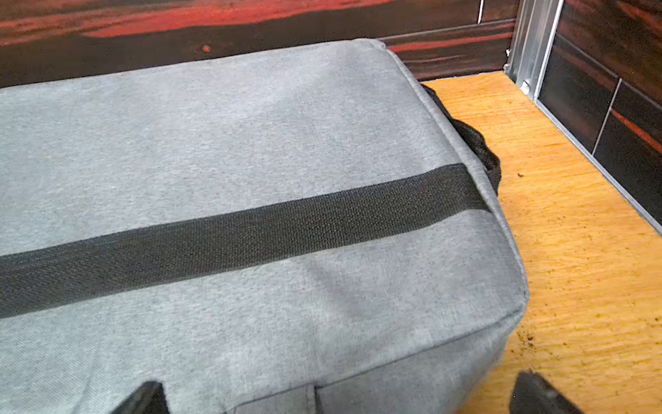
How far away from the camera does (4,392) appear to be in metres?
0.158

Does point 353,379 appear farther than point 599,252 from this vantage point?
No

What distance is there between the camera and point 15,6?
36.9 centimetres

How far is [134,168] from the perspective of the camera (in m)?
0.241

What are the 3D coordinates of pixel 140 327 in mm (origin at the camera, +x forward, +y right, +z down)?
(172, -88, 52)

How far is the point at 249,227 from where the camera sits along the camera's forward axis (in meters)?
0.203

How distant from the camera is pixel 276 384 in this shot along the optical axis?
15.7 centimetres

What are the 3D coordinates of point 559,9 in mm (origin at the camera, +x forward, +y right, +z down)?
(400, 251, -204)

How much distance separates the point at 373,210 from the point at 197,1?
0.325 m

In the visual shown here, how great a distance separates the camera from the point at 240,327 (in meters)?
0.169

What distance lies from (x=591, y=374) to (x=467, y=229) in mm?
96

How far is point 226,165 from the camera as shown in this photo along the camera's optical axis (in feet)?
0.776

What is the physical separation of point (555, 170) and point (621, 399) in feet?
0.590

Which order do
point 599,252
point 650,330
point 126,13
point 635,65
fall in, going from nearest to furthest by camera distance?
point 650,330, point 599,252, point 635,65, point 126,13

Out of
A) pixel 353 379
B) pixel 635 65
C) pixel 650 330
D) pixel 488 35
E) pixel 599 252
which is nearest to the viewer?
pixel 353 379

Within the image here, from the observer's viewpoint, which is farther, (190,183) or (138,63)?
(138,63)

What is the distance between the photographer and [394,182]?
21.7 centimetres

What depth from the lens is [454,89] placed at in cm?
41.4

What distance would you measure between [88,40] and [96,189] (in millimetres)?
265

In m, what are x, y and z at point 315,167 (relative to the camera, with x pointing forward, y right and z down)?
(0.229, -0.010, -0.023)

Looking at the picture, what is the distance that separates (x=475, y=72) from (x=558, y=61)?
0.305 feet

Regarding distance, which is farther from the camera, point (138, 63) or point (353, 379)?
point (138, 63)

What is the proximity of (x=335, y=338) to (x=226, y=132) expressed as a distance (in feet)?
0.521
